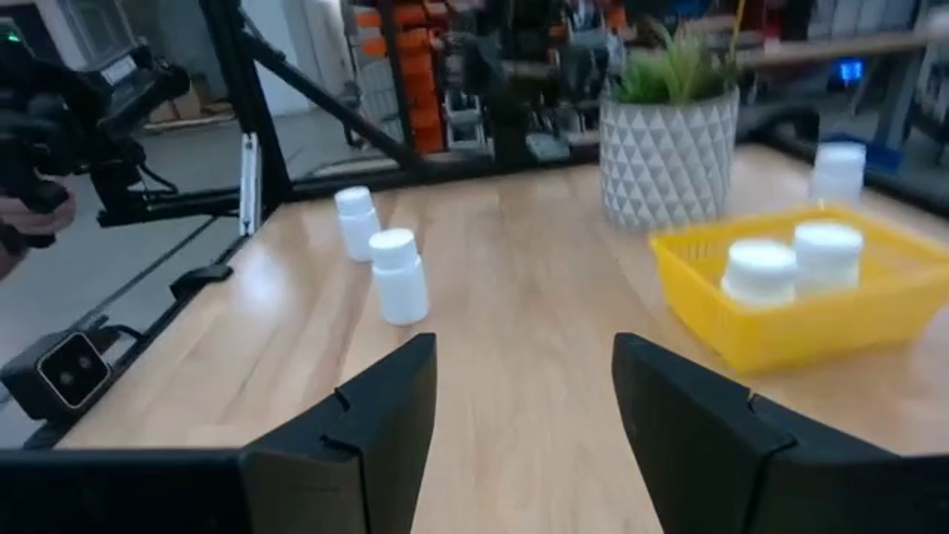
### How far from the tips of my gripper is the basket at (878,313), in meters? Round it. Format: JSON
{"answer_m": 0.29}

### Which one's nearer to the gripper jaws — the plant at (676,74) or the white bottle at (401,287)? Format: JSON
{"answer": "white bottle"}

